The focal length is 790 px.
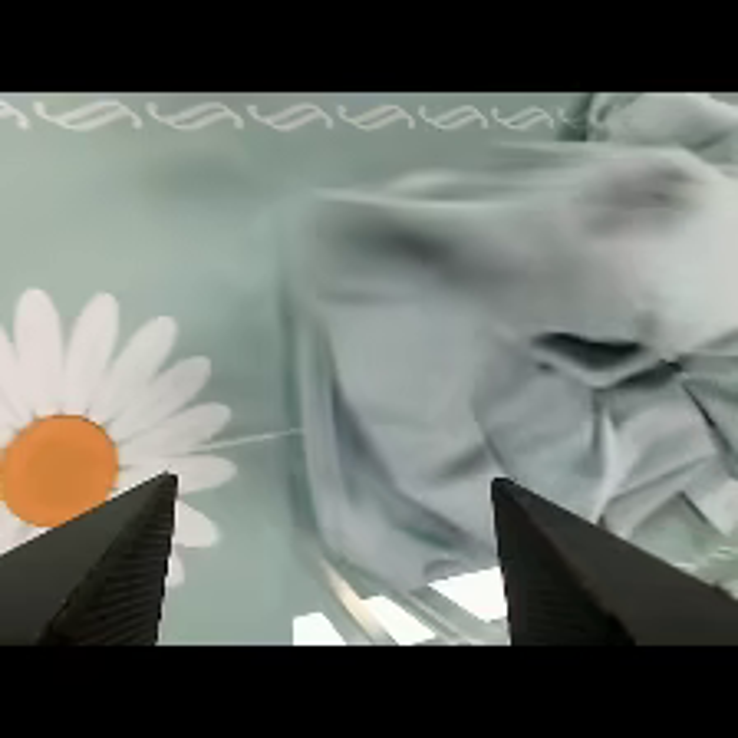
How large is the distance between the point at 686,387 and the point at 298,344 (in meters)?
0.167

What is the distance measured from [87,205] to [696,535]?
33.1 centimetres

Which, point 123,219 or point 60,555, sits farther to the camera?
point 123,219

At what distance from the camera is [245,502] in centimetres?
29.0

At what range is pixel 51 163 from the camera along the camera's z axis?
0.244 meters

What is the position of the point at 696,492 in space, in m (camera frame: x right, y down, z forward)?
(0.171, 0.054, 0.384)

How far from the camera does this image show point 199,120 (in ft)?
0.868

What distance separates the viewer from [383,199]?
0.988 feet

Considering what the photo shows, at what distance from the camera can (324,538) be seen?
0.308 m

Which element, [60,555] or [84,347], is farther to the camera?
[84,347]

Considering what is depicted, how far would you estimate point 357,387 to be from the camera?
1.005 feet

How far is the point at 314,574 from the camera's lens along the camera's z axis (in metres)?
0.308

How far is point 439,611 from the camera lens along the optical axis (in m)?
0.339

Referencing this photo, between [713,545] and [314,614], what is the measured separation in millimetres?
227

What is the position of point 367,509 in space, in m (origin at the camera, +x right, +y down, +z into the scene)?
(0.009, 0.051, 0.316)

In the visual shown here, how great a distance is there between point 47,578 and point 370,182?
23.9 centimetres

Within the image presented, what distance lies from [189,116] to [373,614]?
203 mm

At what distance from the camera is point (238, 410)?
0.284 metres

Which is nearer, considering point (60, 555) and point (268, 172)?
point (60, 555)

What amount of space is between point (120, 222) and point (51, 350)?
0.047 meters

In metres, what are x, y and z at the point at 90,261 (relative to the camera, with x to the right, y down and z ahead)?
(-0.081, -0.038, 0.253)
